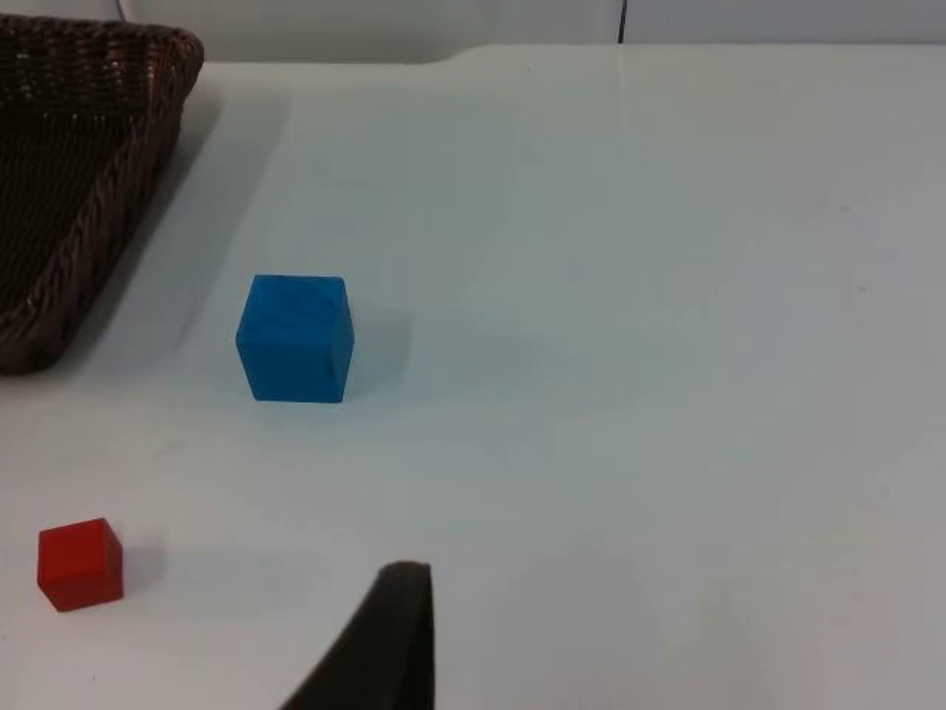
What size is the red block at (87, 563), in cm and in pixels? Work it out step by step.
Physical size ≈ 3.8 cm
Edges: (37, 575), (122, 556)
Apparent size = sqrt((122 - 37)^2 + (575 - 556)^2) = 87 px
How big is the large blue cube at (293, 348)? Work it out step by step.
Physical size ≈ 6.9 cm
Edges: (292, 402), (296, 276)
Apparent size = sqrt((296 - 292)^2 + (402 - 276)^2) = 126 px
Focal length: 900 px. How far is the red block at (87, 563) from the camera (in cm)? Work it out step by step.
Depth = focal length * physical size / apparent size = 900 * 3.8 / 87 = 39.3 cm
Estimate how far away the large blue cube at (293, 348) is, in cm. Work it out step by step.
Depth = focal length * physical size / apparent size = 900 * 6.9 / 126 = 49.3 cm
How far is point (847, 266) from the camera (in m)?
0.56
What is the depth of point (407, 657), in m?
0.09
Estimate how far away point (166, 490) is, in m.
0.46
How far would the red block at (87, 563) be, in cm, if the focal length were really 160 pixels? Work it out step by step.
Depth = focal length * physical size / apparent size = 160 * 3.8 / 87 = 7.0 cm
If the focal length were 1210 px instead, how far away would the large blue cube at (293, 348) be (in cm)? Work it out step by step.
Depth = focal length * physical size / apparent size = 1210 * 6.9 / 126 = 66.3 cm
